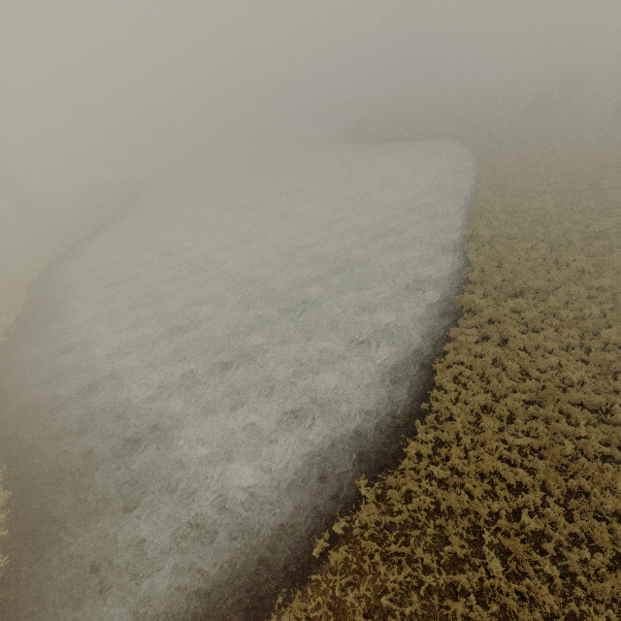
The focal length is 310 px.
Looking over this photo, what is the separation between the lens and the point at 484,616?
7539 millimetres

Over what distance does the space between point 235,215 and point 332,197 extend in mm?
10430

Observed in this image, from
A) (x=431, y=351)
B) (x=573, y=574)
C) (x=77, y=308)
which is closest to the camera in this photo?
(x=573, y=574)

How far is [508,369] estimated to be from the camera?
1258cm

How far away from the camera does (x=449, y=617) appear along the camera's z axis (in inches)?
304

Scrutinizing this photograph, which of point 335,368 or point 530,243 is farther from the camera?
point 530,243

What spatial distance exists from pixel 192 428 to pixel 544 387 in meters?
14.4

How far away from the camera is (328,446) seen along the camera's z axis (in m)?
11.8

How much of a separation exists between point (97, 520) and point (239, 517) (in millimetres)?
5225

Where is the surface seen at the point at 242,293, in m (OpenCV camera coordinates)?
(-4.65, -1.15, 21.11)

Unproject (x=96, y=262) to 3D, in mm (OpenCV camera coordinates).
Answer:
(-19628, -4406, 28484)

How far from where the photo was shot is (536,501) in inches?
355

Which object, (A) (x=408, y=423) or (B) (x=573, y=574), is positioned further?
(A) (x=408, y=423)

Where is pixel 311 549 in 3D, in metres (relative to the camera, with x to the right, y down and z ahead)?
(0.04, 7.20, 9.35)

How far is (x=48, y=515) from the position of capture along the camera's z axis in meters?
11.4

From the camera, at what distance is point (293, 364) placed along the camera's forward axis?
15.4 m

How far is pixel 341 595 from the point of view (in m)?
8.45

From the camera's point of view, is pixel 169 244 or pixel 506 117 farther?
pixel 506 117

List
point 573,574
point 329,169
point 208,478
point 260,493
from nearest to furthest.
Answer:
point 573,574
point 260,493
point 208,478
point 329,169
